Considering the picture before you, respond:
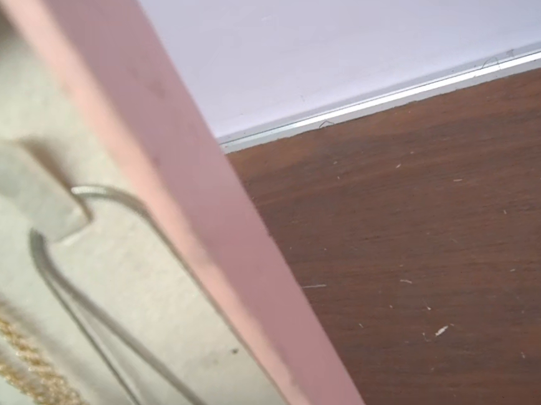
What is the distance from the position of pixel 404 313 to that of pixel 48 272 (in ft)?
0.723

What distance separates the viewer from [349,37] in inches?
15.20

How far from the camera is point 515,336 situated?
0.728 feet

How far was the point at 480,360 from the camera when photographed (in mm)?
220

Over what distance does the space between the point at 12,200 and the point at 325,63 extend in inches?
14.45

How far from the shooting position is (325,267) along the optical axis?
0.981ft

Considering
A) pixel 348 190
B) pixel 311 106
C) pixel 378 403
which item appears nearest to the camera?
pixel 378 403

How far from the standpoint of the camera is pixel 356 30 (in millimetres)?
381

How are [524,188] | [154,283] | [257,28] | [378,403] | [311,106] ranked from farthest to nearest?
[311,106] > [257,28] > [524,188] > [378,403] > [154,283]

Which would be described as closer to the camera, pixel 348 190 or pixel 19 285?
pixel 19 285

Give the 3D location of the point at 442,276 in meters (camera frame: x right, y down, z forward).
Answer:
(0.106, 0.044, 0.260)

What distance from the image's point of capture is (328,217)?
32.8 centimetres

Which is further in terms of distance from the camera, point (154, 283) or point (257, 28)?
point (257, 28)

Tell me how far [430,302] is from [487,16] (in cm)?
22.8

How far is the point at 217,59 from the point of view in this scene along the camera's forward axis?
0.425m

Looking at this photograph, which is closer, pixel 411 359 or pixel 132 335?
pixel 132 335

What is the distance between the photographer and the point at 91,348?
0.089 m

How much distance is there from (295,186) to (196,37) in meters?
0.168

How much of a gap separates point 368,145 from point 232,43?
0.158 metres

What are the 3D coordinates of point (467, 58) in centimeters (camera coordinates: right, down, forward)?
(16.3, -10.9, 37.4)

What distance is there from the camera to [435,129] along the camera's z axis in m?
0.341

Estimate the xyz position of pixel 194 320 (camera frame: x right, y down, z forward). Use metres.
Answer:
(-0.015, 0.023, 0.083)

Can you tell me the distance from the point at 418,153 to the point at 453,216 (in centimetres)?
6.5
